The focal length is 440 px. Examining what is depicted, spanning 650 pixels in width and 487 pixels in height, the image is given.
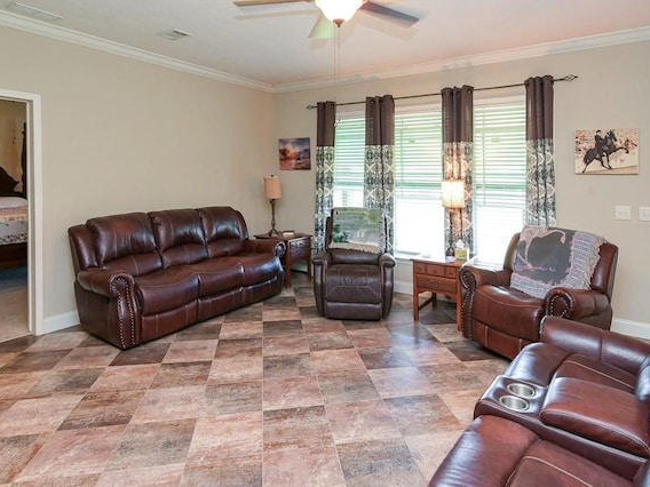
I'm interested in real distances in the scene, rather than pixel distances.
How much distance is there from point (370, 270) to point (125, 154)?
2.90 m

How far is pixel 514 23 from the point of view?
3758mm

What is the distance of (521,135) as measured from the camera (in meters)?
4.60

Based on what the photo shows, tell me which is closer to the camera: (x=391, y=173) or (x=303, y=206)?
(x=391, y=173)

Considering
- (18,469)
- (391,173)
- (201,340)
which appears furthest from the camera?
(391,173)

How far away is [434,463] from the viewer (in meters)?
2.26

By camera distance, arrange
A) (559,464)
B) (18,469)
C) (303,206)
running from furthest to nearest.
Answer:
(303,206)
(18,469)
(559,464)

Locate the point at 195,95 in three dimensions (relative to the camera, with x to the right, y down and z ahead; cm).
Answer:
(-160, -183, 552)

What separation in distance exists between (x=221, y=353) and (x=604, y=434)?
290 centimetres

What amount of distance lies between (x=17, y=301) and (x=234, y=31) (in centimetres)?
401

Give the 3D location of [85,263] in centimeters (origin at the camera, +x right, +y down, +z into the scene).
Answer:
(-217, 18, 407)

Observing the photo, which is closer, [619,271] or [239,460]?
[239,460]

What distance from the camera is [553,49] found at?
14.1 ft

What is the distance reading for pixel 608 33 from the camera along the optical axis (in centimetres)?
396

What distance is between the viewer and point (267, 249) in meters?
5.38

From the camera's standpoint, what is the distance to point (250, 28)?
12.9 ft

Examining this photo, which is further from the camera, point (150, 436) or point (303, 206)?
point (303, 206)

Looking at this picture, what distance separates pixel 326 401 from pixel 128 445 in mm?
1182

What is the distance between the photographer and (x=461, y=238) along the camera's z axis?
195 inches

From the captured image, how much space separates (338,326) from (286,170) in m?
2.98

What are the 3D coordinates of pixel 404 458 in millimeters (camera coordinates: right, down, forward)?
(417, 1128, 2306)

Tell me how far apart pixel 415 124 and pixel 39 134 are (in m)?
3.92

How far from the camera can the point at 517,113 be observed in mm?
4612
